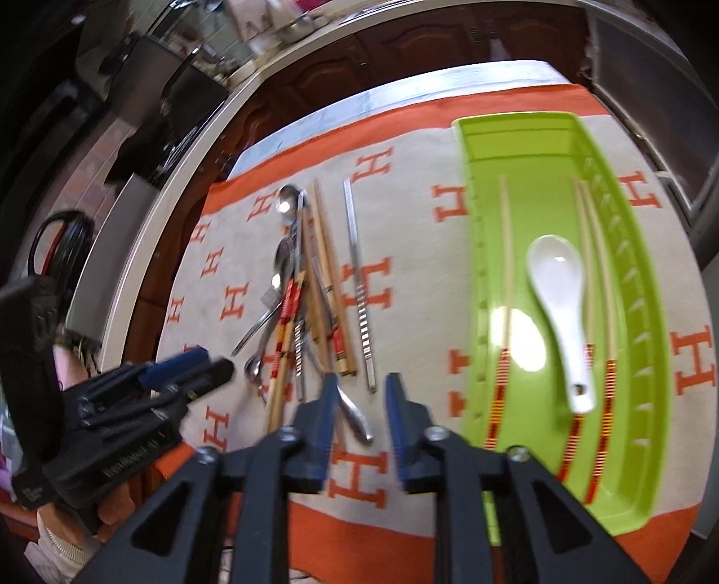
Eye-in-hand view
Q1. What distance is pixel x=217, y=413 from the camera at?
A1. 9.9 inches

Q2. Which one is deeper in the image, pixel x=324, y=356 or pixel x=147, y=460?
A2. pixel x=324, y=356

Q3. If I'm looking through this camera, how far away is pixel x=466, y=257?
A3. 7.5 inches

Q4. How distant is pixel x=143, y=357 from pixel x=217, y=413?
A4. 11.6 inches

